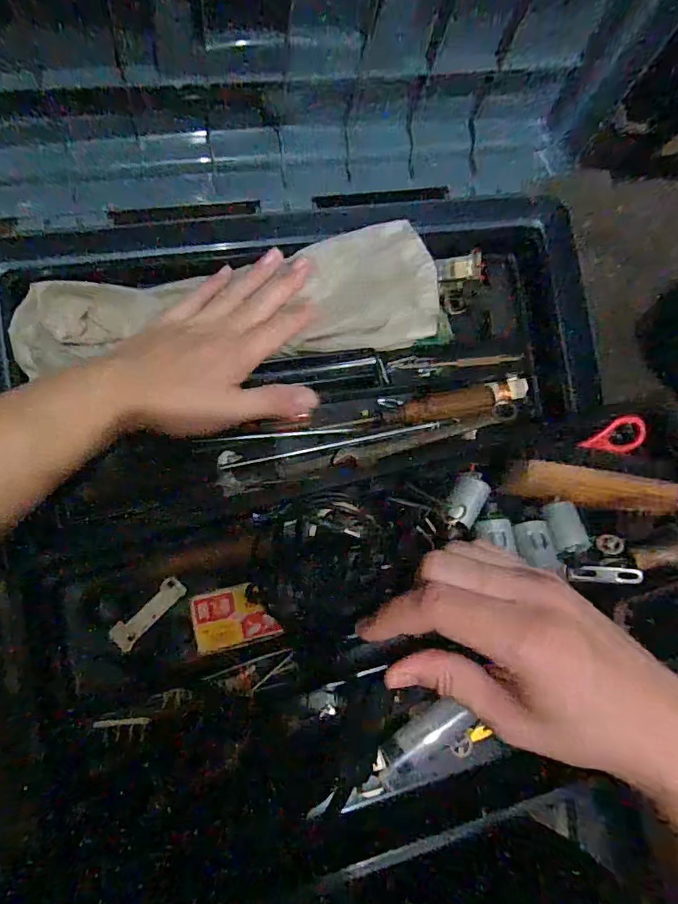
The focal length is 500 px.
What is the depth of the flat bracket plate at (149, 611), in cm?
31.0
